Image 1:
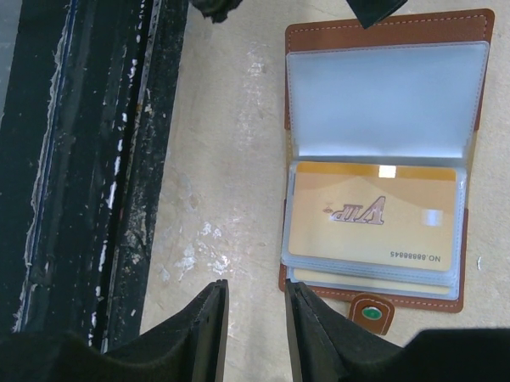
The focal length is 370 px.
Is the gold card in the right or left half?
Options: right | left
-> right
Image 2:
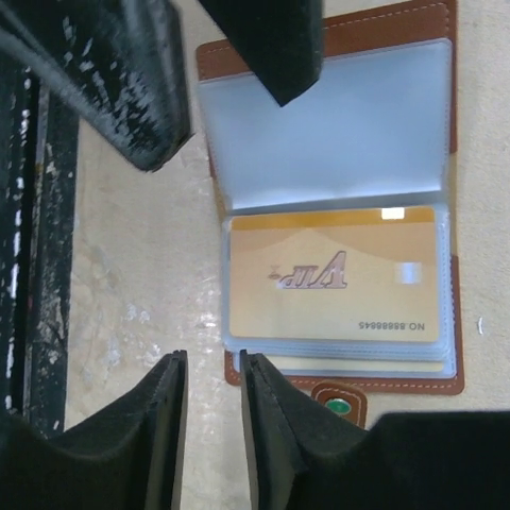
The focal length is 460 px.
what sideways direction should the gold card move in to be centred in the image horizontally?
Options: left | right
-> left
